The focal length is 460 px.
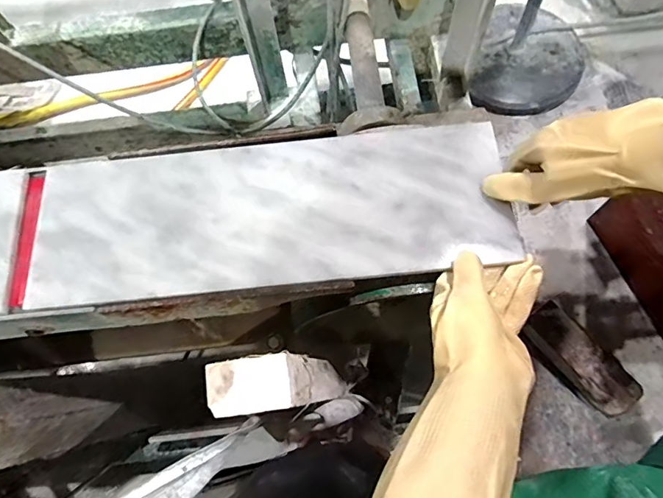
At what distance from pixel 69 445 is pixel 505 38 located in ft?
4.981

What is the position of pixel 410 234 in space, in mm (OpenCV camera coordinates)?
(73, -13, 424)

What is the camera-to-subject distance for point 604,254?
3.935 feet

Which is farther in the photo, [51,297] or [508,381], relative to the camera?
[51,297]

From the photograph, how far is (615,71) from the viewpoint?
57.49 inches

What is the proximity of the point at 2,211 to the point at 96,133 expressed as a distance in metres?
0.869

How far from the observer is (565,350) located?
103.5 cm

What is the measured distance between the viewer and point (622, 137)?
33.3cm

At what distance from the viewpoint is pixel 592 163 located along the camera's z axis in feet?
1.123

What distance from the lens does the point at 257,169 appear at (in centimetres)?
46.5

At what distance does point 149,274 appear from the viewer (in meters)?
0.431

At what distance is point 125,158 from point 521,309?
1.345 ft

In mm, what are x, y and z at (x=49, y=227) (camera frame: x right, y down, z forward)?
(-273, -21, 457)

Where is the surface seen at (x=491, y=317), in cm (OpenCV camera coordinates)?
(12.2, 5.2, 34.9)

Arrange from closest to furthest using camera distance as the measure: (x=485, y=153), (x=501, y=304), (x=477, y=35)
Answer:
1. (x=501, y=304)
2. (x=485, y=153)
3. (x=477, y=35)

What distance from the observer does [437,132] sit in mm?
463

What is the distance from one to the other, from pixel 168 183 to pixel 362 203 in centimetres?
19.4

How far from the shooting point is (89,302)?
16.85 inches

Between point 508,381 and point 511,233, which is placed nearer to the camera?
point 508,381

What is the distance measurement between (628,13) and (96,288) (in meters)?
1.828

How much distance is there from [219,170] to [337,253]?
0.493 feet

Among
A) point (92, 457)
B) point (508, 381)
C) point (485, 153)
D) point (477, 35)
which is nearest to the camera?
point (508, 381)

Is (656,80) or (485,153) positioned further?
(656,80)
